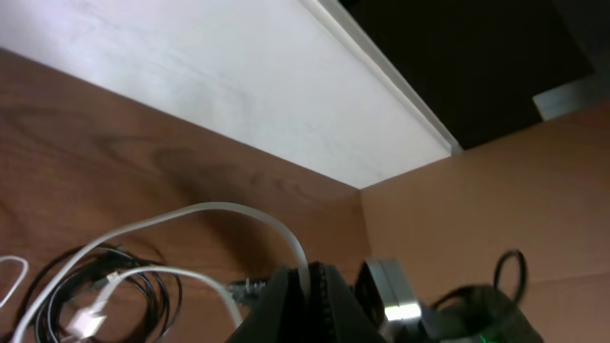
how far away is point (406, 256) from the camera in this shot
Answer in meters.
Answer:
Depth: 1.039 m.
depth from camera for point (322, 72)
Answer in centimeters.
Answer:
57.6 cm or so.
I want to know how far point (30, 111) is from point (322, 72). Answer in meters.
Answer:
It comes to 0.456 m.
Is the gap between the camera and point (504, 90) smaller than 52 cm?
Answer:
no
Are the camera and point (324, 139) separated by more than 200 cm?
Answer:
no
